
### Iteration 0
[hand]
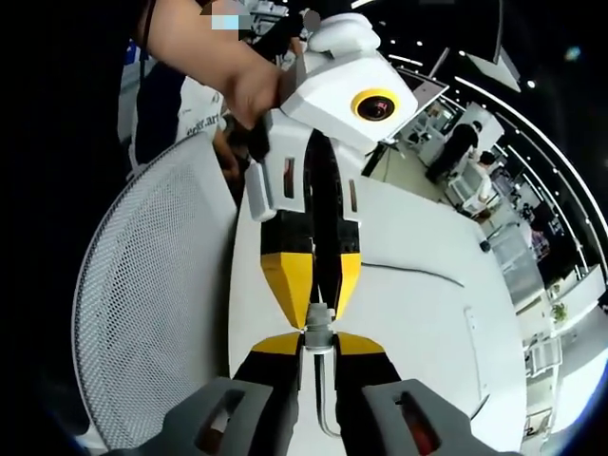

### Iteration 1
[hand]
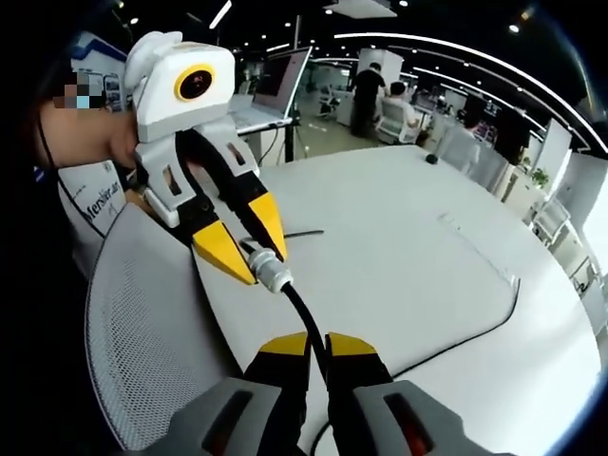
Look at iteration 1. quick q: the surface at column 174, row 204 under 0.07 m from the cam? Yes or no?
No

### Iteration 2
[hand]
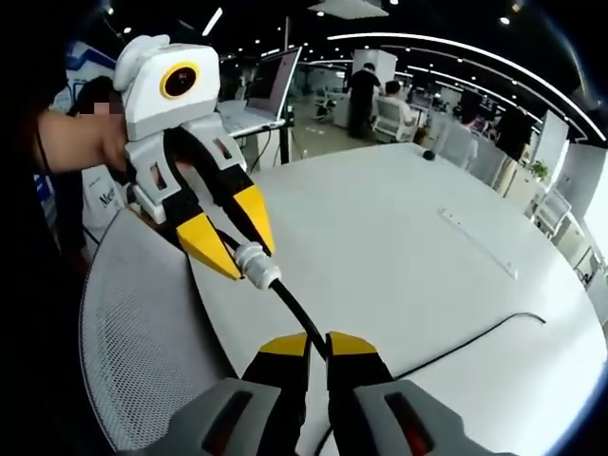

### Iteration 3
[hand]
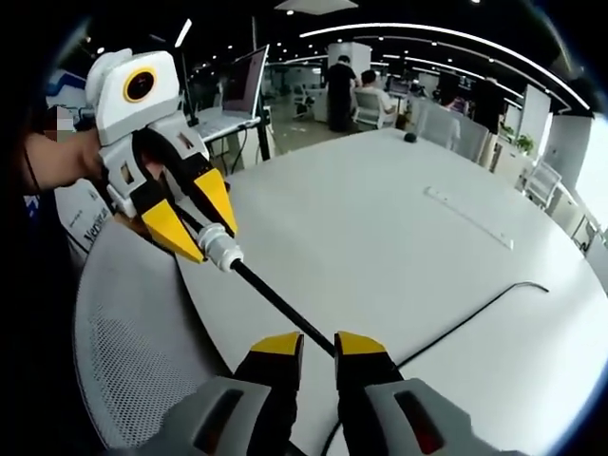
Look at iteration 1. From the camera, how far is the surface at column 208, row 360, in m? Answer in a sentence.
The distance from the camera to the surface at column 208, row 360 is 0.214 m.
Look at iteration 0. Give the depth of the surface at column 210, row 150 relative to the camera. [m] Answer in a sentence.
The surface at column 210, row 150 appears at a camera distance of 0.253 m.

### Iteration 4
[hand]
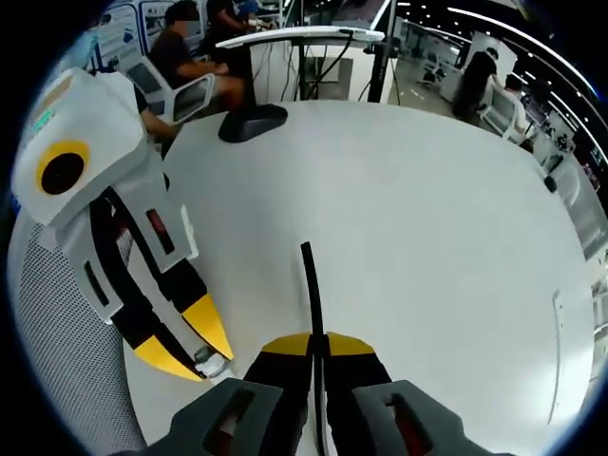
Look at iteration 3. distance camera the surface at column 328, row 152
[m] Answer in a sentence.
The distance from the camera to the surface at column 328, row 152 is 0.657 m.
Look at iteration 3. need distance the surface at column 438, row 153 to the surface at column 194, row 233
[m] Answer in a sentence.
The estimated distance from the surface at column 194, row 233 to the surface at column 438, row 153 is 0.972 m.

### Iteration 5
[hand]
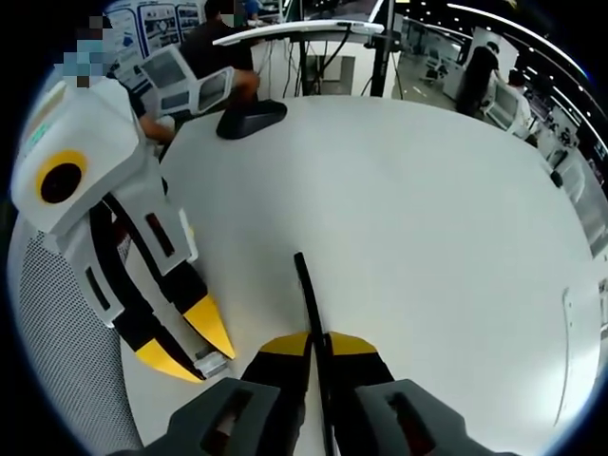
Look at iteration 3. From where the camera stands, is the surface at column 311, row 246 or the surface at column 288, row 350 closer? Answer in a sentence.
Depth-wise, of the surface at column 311, row 246 and the surface at column 288, row 350, the nearer is the surface at column 288, row 350.
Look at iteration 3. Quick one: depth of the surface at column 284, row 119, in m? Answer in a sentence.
The distance from the camera to the surface at column 284, row 119 is 3.867 m.
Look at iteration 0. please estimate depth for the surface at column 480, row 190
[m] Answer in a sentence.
The range from the camera to the surface at column 480, row 190 is 1.752 m.
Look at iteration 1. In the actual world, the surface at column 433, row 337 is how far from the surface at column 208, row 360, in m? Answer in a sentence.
In the real scene, the surface at column 433, row 337 and the surface at column 208, row 360 are separated by 0.341 m, point to point.
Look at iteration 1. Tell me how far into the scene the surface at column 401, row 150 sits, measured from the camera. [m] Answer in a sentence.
Looking through the camera, the surface at column 401, row 150 is about 0.859 m away.
